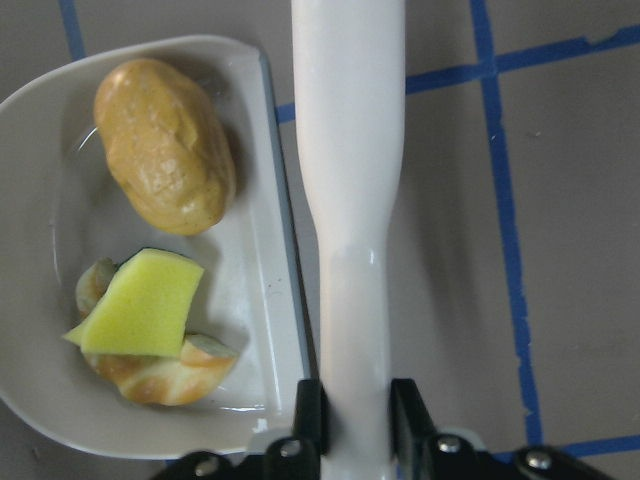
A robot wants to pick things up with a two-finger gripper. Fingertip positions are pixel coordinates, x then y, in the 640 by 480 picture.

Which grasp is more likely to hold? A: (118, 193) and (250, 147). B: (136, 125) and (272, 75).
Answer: A

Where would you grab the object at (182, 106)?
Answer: [[103, 162], [244, 109]]

